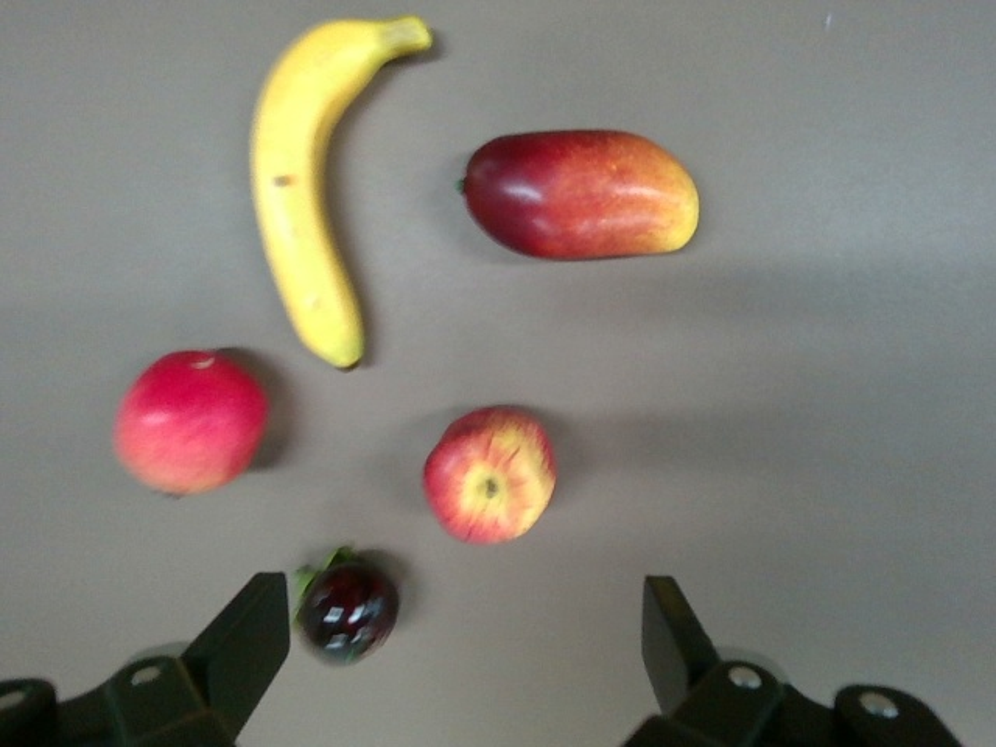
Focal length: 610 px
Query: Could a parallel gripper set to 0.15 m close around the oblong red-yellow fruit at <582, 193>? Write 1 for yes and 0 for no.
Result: 1
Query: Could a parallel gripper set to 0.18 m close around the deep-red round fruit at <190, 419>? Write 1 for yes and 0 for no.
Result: 1
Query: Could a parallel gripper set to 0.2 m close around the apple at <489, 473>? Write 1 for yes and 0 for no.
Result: 1
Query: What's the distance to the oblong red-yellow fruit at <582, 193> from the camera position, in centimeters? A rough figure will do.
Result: 29 cm or so.
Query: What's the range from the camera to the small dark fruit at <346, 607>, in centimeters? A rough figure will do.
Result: About 35 cm.
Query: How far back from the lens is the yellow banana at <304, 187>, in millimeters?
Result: Roughly 318 mm from the viewpoint.
